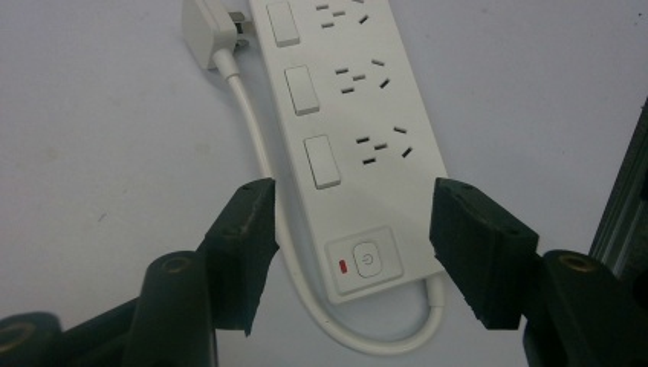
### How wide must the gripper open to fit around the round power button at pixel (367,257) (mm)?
13 mm

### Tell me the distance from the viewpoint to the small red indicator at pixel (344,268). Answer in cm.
17.6 cm

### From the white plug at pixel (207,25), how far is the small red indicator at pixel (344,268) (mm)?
154 mm

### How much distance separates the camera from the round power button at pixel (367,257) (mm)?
178 mm

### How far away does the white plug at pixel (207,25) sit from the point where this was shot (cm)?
18.4 cm

